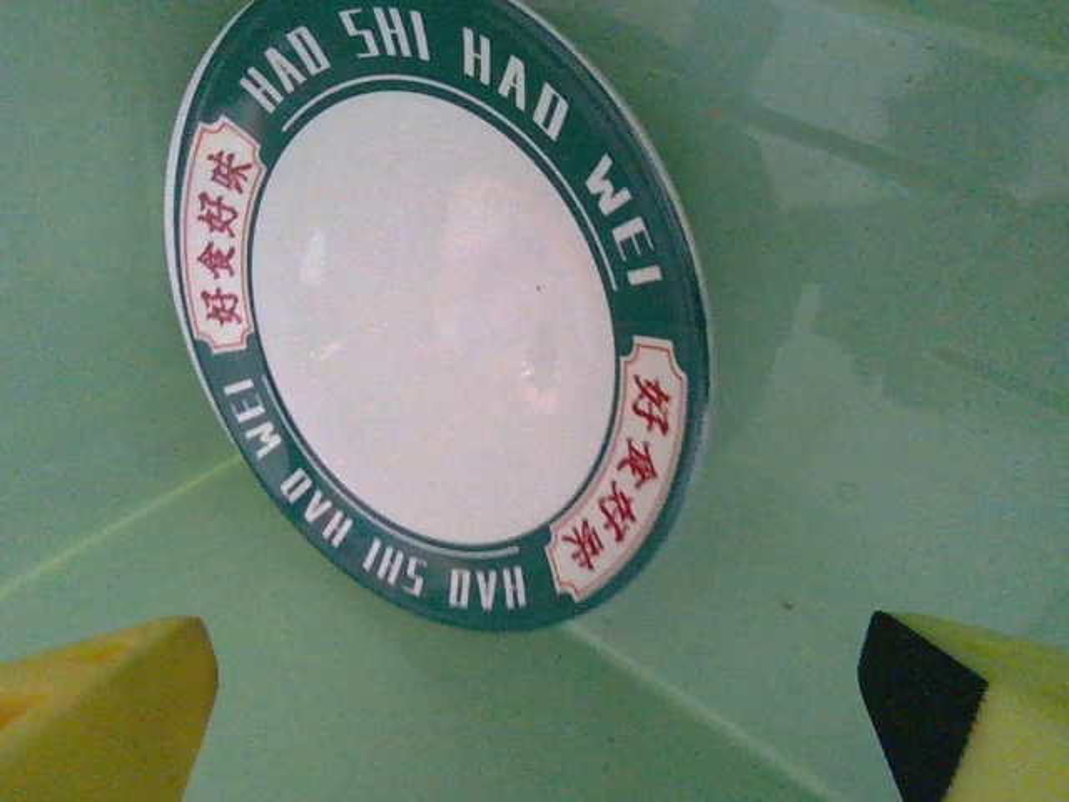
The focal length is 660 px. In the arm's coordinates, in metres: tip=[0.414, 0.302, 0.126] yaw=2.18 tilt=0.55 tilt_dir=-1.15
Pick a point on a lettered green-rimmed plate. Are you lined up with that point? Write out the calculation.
Lettered green-rimmed plate: pixel (443, 318)
Where the gripper would land: (689, 470)
Error right in the picture ≈ -0.079 m
Error up in the picture ≈ 0.022 m
Picture right, in the arm's axes = (cos(yaw), sin(yaw)) = (cos(2.18), sin(2.18)) = (-0.572, 0.820)
Picture up, in the arm's axes = (-sin(yaw), cos(yaw)) = (-0.820, -0.572)
Move = error right × picture right + error up × picture up = -0.079 × (-0.572, 0.820) + 0.022 × (-0.820, -0.572) = (0.027, -0.077) m
Target = tip + move = (0.414, 0.302) + (0.027, -0.077) = (0.441, 0.225) m
Length of the move = √(0.027² + (-0.077)²) = 0.082 m
Lined up (within 0.02 m)? 0.082 ≥ 0.02, so no
